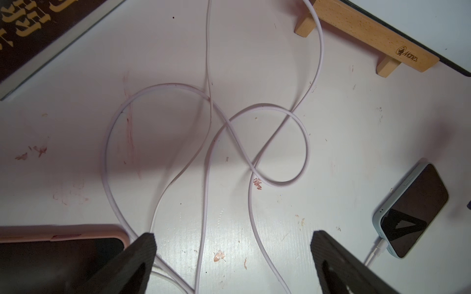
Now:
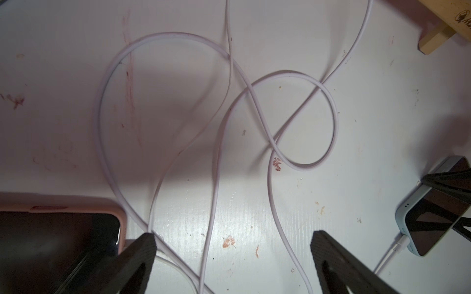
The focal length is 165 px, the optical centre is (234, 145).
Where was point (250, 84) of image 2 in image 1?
[228, 120]
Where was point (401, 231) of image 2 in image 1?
[379, 236]
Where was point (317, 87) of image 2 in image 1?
[288, 115]
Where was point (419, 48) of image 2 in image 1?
[377, 73]
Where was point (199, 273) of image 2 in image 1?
[193, 287]
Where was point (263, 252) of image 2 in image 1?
[251, 263]
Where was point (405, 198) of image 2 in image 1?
[381, 205]
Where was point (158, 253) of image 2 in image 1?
[157, 270]
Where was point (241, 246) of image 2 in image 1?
[230, 259]
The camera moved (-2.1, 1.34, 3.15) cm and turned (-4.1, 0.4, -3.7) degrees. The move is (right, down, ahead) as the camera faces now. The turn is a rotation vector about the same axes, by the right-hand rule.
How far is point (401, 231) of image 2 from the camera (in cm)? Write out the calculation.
Match in image 1: (379, 236)
Lens distortion: small, but non-square pixels can throw off triangulation
Depth ~ 22.9 cm
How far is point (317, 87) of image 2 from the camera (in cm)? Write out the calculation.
Match in image 1: (288, 115)
Lens distortion: small
Without the rotation = (288, 115) rotated by (4.1, -0.4, 3.7) degrees = (290, 106)
Disparity in x = 290 - 317 = -27 px
Pixels from centre = 290 - 234 = 56 px
Depth = (focal length * move right - pixels from centre * move ahead) / disparity = (165 * (-2.1) - 56 * 3.15) / (-27) = (-346.5 - 176.4) / (-27) = -522.9 / (-27) = 19.4 cm
